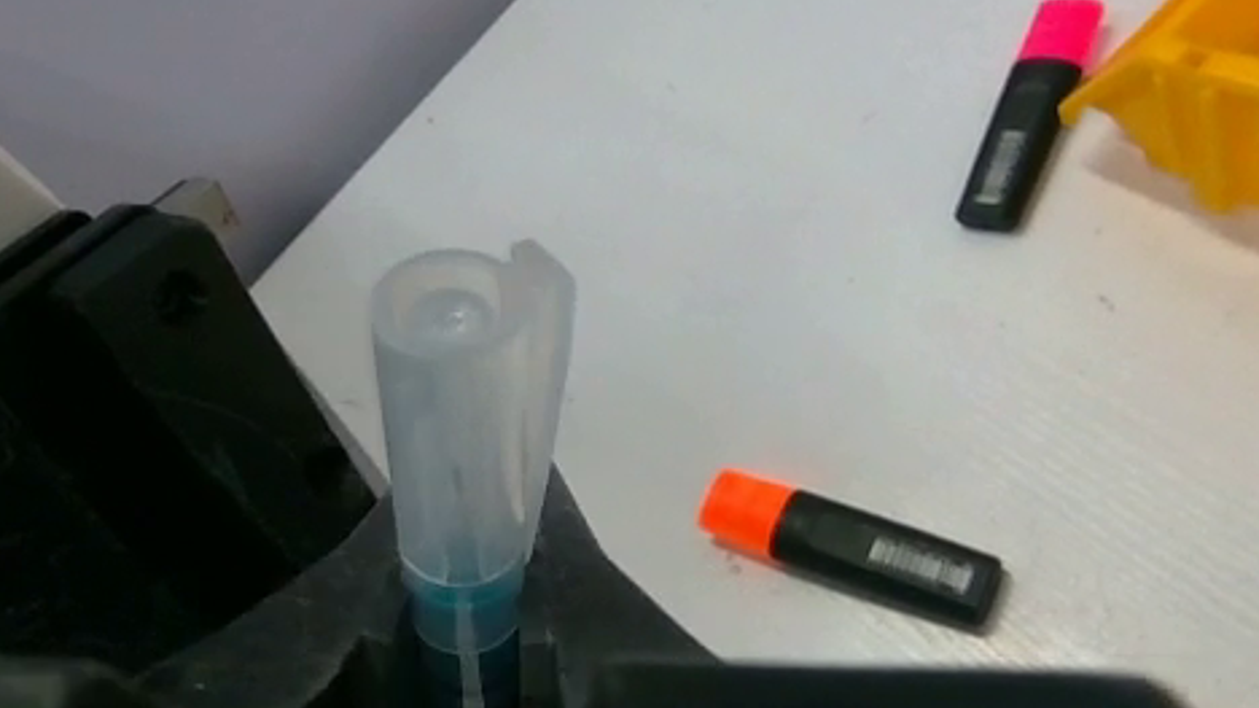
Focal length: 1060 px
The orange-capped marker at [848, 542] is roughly 0.026 metres across.
